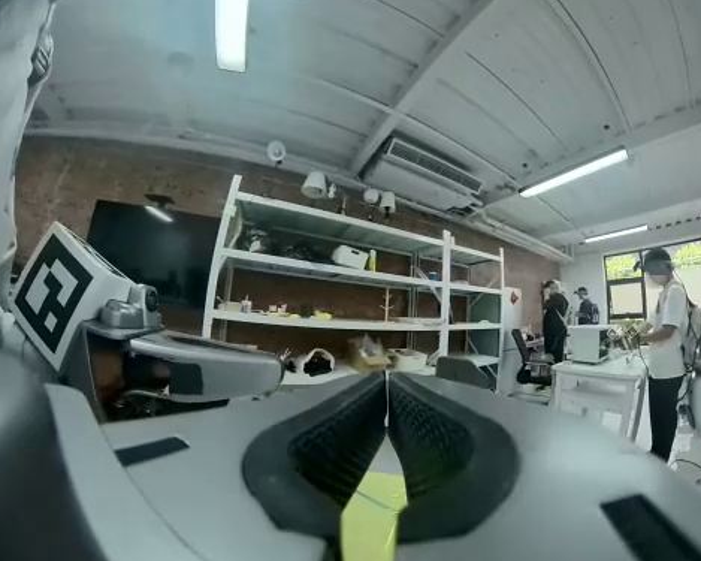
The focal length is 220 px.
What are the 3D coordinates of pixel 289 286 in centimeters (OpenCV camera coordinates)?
(-65.5, 6.8, 241.4)

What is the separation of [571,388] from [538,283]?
406.0 cm

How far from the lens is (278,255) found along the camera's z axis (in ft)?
6.417

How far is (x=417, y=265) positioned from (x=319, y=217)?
1550 mm

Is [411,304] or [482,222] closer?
[411,304]

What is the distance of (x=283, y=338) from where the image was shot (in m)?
2.323

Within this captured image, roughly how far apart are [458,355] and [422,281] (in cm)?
153.2

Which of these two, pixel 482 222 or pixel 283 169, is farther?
pixel 482 222

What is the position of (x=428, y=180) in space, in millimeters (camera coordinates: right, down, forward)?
(892, -1172, 2362)

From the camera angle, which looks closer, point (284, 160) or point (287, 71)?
point (287, 71)

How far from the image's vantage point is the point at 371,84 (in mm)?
1539

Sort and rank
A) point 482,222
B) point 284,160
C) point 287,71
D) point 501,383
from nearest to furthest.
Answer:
point 287,71 → point 284,160 → point 501,383 → point 482,222

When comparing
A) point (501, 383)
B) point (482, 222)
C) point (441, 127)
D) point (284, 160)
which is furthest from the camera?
point (482, 222)

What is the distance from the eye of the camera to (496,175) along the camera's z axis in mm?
2475

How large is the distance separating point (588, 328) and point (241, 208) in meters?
2.968

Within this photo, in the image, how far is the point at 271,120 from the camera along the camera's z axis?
209.5 centimetres

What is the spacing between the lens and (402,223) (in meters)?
2.949

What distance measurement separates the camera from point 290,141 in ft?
7.992

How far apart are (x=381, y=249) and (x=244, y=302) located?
1.680 m

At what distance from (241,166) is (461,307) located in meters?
3.501

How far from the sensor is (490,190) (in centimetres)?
287.3

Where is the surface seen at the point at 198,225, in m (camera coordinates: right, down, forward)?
(-1.286, -0.431, 1.711)

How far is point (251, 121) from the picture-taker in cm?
212.7
